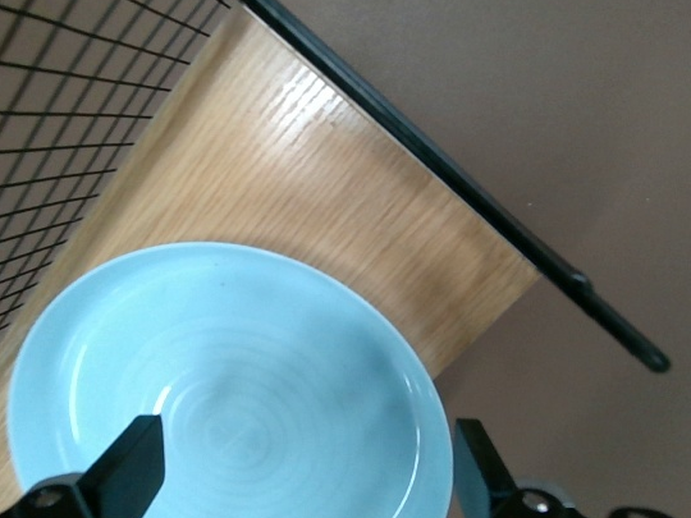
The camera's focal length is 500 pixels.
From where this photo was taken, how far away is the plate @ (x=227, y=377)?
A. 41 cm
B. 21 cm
B
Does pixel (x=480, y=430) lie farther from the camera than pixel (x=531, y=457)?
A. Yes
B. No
B
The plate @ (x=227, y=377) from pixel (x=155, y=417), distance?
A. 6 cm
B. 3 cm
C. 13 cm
A
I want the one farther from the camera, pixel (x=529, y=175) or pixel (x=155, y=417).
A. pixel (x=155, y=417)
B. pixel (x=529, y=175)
B
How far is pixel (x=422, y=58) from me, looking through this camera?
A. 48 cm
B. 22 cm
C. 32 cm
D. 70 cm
C
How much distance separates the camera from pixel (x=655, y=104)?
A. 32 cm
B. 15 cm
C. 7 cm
A
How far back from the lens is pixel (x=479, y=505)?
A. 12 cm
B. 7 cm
A
